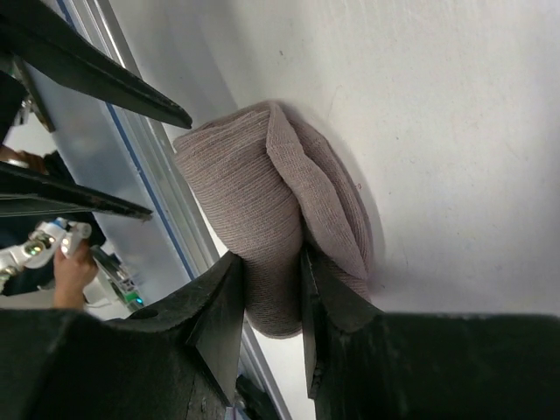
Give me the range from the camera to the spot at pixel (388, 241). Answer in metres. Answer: Estimated at 0.127 m.
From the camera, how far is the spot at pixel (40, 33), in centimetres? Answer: It's 11.1 cm away.
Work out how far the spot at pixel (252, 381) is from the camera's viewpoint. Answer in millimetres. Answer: Estimated at 367 mm.
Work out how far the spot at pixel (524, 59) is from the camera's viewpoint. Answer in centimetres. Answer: Estimated at 7.2 cm.
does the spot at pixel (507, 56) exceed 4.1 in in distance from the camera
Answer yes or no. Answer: no
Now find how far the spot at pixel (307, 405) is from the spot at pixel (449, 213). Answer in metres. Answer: Best guess: 0.240 m.
